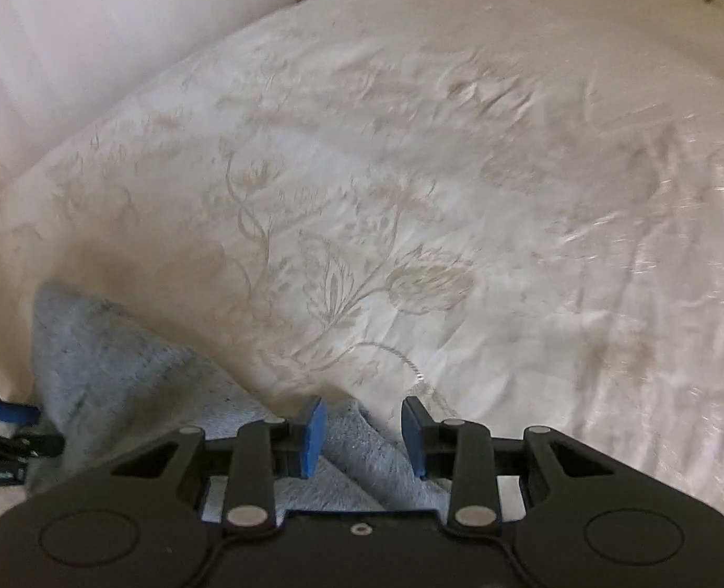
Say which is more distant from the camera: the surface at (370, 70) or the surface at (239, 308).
the surface at (370, 70)

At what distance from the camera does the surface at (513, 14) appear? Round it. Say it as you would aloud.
fifty-three centimetres

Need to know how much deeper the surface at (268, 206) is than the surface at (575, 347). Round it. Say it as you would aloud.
ten centimetres

